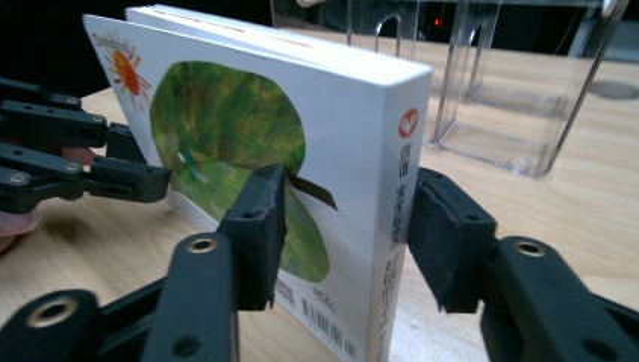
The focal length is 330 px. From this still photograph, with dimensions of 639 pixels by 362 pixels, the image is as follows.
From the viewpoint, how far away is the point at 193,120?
0.142 metres

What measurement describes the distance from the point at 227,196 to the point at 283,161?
75 mm

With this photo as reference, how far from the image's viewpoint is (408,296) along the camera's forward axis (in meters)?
0.169

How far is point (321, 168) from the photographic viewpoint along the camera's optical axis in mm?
86

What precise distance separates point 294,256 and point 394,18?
0.308 metres

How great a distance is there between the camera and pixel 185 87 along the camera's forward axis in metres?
0.128

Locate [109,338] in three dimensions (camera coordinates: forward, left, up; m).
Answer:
(0.061, 0.039, -0.030)

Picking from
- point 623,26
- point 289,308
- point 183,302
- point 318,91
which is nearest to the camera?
point 183,302

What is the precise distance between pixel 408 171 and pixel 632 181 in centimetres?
23.6

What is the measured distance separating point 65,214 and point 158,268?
0.108m

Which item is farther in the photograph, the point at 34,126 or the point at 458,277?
the point at 34,126

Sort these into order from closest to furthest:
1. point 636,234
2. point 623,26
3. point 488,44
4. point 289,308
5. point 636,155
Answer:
point 289,308
point 636,234
point 636,155
point 488,44
point 623,26

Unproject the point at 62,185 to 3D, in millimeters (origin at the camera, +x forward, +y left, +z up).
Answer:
(164, 129, -2)

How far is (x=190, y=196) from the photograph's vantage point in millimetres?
201

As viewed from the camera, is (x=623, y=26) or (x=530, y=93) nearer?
(x=530, y=93)

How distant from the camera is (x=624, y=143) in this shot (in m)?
0.256

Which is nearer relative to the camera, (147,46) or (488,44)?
(147,46)

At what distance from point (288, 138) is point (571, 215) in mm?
201

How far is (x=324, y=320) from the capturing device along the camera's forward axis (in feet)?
0.444

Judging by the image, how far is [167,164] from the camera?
19.7 cm

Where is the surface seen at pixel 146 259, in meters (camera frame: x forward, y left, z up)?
(0.203, 0.108, -0.049)

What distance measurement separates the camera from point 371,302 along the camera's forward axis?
0.319 feet

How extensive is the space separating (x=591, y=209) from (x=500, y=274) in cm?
19.2
